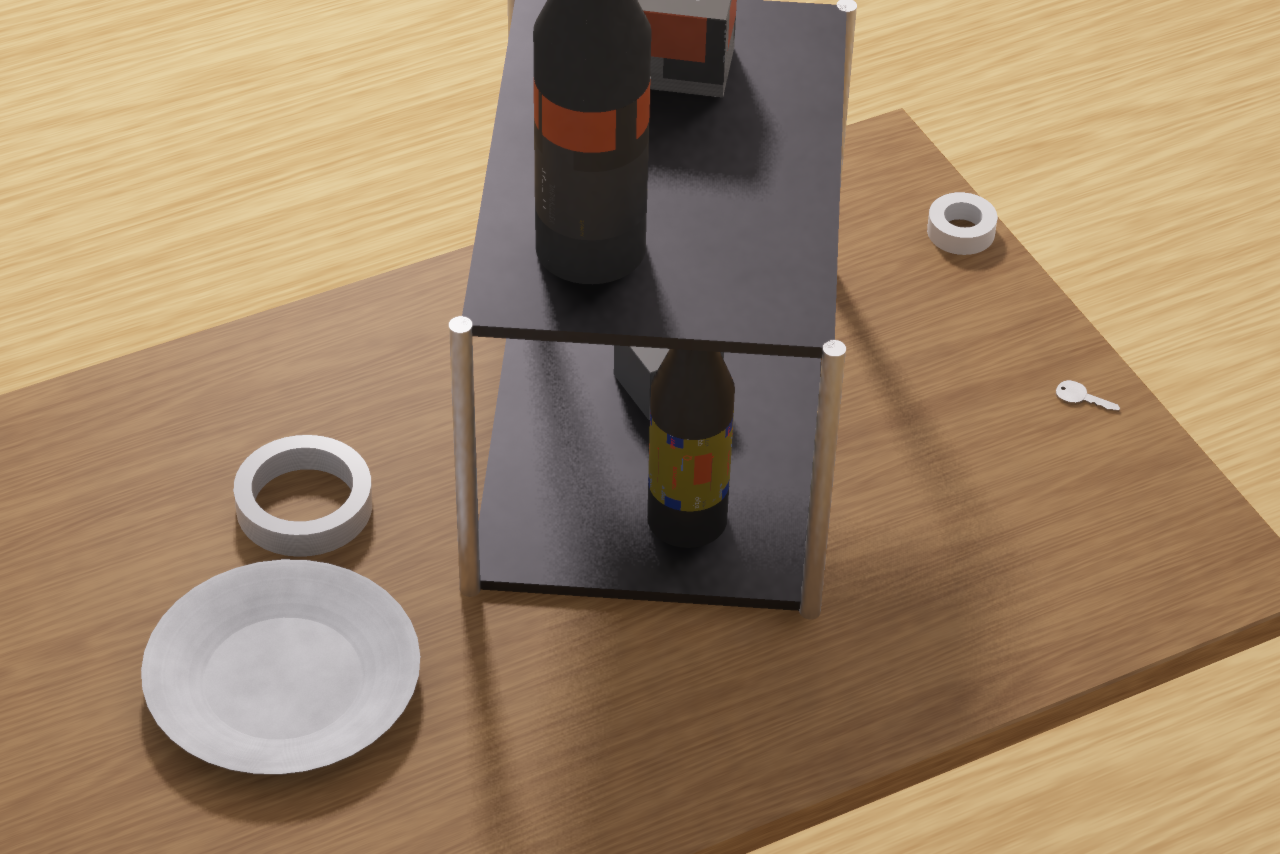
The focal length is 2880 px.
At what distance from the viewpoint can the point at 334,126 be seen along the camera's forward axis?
3.557 m

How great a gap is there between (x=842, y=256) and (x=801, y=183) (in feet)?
1.154

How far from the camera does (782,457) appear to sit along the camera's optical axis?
2204 millimetres

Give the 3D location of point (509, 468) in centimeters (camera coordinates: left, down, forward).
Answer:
(9.9, 3.2, 219.0)

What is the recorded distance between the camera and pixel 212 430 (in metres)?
2.227

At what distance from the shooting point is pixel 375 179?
348.9 cm

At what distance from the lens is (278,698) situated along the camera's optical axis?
2.039 m

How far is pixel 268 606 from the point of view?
6.868 feet

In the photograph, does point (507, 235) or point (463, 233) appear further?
point (463, 233)

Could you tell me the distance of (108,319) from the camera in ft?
10.858

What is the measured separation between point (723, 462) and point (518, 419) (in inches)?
8.27

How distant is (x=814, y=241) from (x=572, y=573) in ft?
1.040

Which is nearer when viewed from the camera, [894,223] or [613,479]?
[613,479]

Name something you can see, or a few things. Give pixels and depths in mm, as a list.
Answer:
- bottle (690, 448): 2061 mm
- key (1080, 395): 2267 mm

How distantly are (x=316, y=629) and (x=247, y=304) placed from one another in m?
1.299

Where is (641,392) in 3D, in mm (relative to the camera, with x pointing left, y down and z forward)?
(-1, -27, 2222)

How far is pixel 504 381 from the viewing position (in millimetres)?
2256

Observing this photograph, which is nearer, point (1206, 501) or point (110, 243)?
point (1206, 501)
